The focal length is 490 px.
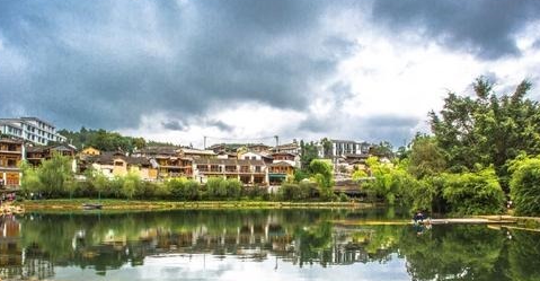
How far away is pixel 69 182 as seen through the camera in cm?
6461

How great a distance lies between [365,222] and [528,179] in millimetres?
13233

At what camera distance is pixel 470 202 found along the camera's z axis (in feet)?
150

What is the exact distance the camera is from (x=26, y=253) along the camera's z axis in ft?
79.2

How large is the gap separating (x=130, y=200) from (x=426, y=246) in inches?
1979

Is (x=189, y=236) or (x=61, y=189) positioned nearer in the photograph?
(x=189, y=236)

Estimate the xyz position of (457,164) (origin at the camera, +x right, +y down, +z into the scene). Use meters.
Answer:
(20.13, 2.57, 52.90)

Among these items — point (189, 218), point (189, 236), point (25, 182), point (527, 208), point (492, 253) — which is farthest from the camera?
point (25, 182)

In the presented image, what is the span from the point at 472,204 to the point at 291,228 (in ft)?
60.6

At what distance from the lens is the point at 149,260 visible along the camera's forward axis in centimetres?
2260

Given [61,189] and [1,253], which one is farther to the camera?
[61,189]

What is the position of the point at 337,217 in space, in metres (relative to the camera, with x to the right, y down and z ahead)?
(6.94, 7.90, 49.96)

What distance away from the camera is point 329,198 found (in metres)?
76.2

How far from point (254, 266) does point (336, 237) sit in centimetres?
1145

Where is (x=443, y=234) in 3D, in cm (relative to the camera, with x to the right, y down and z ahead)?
(1110, 600, 3130)

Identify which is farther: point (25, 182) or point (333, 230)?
point (25, 182)

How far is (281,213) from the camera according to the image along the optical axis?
2227 inches

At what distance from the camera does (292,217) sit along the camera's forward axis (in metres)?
51.0

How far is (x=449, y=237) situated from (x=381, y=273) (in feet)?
40.4

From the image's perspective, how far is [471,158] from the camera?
5192 cm

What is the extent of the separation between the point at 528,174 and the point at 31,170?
5898cm

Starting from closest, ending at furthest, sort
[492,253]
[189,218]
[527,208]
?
[492,253]
[527,208]
[189,218]

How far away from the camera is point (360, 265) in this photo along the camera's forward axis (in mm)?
20844
